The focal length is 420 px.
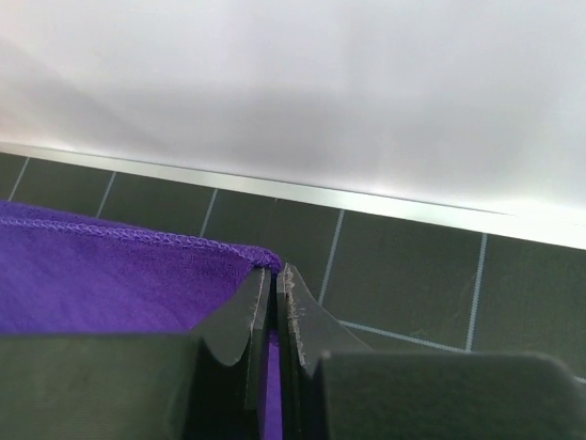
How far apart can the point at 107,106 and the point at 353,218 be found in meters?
0.198

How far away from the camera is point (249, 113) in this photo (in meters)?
0.260

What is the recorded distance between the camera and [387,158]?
0.272 metres

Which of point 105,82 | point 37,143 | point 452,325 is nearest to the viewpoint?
point 105,82

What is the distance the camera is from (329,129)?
257mm

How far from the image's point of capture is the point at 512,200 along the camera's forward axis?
0.934 feet

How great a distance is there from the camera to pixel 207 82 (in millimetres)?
239

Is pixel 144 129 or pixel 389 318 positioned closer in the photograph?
pixel 389 318

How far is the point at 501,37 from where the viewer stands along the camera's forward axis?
0.539 ft

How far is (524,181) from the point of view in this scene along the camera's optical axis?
0.259 m

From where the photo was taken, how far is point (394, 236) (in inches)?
12.37

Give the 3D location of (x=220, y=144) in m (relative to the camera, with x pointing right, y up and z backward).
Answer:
(-0.054, 0.056, -0.310)

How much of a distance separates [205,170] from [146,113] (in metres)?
0.082

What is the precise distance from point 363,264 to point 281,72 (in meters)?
0.156

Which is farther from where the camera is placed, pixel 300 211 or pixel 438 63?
pixel 300 211

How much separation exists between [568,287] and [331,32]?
0.761ft

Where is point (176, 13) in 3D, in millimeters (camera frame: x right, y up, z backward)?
(-54, 96, -193)

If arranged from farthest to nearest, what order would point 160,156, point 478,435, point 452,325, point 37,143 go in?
point 37,143
point 160,156
point 452,325
point 478,435

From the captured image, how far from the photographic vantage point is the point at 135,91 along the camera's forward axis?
0.266 meters

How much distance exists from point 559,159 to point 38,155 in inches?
17.12

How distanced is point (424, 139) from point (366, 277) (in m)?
0.112

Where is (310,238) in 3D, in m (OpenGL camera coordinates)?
(0.013, -0.015, -0.326)

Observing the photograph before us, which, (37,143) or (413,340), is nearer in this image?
(413,340)
